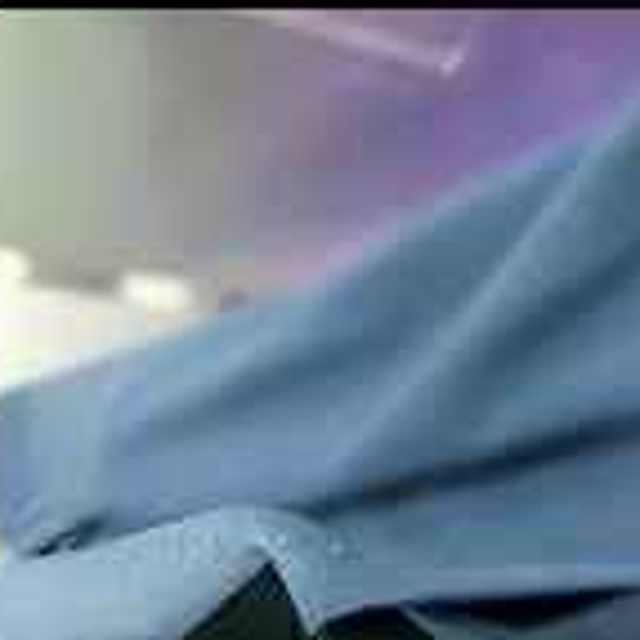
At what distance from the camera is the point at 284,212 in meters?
0.43

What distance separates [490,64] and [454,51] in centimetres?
2.1

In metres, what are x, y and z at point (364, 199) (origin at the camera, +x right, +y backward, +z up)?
(0.016, -0.382, 0.044)

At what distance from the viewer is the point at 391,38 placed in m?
0.39

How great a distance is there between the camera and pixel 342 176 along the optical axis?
15.70 inches

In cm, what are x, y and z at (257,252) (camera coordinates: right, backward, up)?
(-2.7, -44.8, 2.9)

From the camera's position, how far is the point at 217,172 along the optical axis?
1.639 feet

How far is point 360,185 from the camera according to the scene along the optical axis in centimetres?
38.6

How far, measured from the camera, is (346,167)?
0.40 meters

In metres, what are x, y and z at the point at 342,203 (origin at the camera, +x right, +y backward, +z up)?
(0.008, -0.395, 0.043)

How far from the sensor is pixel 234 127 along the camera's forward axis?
0.49 m

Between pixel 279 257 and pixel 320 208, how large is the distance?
0.103 ft

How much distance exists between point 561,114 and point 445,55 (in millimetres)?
66

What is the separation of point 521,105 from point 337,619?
8.10 inches

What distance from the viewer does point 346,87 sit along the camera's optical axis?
1.335ft

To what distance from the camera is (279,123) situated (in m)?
0.45
